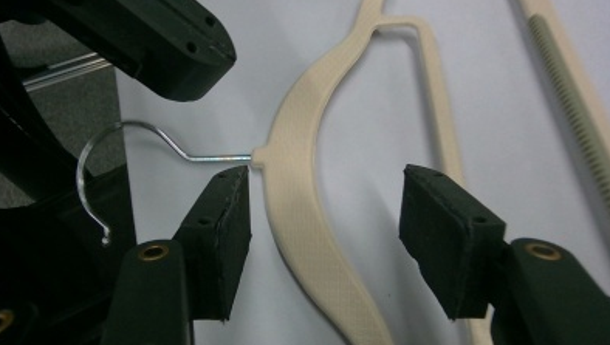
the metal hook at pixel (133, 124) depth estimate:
0.149 meters
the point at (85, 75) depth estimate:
1.104 meters
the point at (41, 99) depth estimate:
1.063 meters
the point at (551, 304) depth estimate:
0.051 meters
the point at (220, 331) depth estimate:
0.106 meters
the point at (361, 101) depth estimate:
0.147 meters
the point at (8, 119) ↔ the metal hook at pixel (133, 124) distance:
0.254 meters
